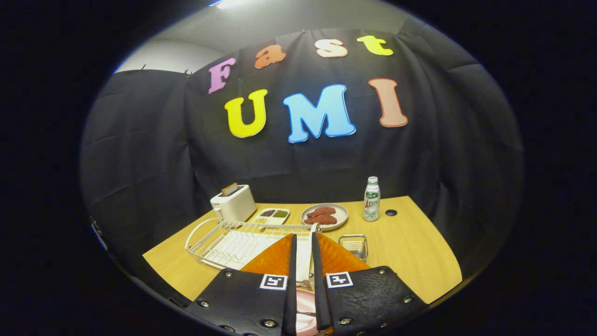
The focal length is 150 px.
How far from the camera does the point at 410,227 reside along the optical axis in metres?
0.421

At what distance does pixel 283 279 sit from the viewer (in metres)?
0.065

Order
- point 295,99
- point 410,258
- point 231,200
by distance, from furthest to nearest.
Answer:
1. point 295,99
2. point 231,200
3. point 410,258

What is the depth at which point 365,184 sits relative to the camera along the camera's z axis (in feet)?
2.333

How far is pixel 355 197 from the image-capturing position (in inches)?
29.09

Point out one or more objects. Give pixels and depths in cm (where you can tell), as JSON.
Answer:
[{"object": "small bottle", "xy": [371, 198], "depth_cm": 49.9}, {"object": "small divided dish", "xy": [273, 215], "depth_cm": 68.0}, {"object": "orange plate", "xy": [270, 259], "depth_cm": 9.3}, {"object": "wooden table", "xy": [410, 252], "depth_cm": 30.5}, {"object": "white toaster", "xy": [233, 203], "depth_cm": 60.2}, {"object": "small wire basket", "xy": [353, 244]}]

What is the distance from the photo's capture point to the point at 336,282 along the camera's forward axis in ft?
0.197

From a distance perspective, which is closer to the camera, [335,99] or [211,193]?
[335,99]

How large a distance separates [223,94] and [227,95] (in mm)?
41

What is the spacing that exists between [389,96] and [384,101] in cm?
5.1

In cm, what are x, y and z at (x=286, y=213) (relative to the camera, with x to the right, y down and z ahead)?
(-7.8, 21.1, 68.3)

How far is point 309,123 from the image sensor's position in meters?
0.713

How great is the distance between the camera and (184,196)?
0.863 metres

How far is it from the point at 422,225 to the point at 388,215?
166mm

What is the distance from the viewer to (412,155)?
0.618 meters

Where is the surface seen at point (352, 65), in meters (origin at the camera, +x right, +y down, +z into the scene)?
(0.258, -0.650, 0.568)

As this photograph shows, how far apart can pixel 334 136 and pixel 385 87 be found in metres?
0.414

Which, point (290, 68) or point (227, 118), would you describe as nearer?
point (290, 68)
